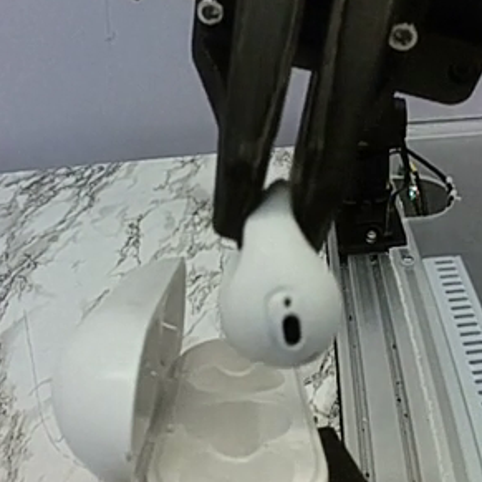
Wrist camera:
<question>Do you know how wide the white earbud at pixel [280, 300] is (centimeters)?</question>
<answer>Approximately 1.2 cm</answer>
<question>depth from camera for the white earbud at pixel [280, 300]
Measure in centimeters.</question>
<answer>Approximately 5.5 cm</answer>
